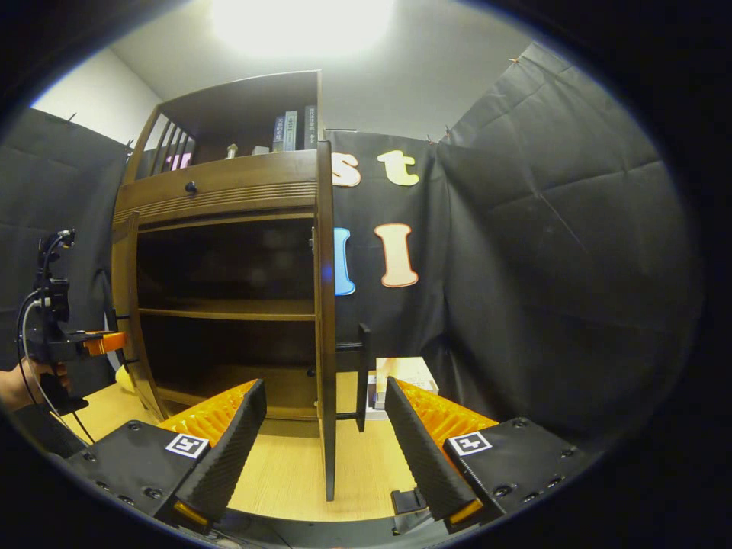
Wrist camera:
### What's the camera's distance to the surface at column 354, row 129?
46.5cm

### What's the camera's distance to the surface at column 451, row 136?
38.6cm

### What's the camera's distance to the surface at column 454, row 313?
36.4cm

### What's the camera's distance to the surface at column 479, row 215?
32.4cm

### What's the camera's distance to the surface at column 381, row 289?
38.4cm

